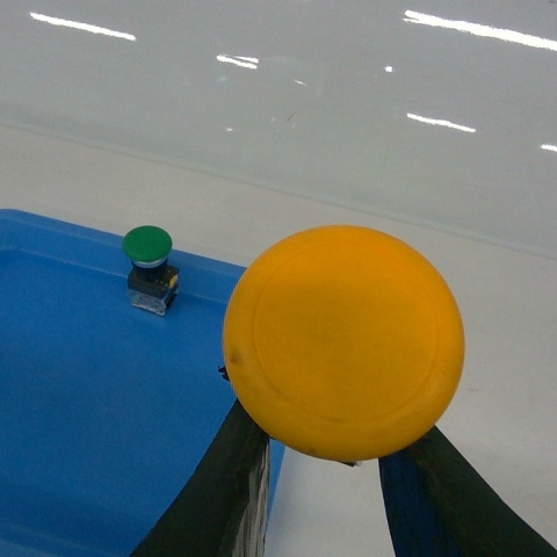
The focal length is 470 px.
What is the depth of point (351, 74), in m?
0.494
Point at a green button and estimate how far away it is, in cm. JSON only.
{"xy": [146, 244], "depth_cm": 35.6}
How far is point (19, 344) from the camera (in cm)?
37.3
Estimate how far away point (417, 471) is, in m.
0.073
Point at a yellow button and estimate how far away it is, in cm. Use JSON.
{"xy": [345, 341], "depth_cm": 7.0}
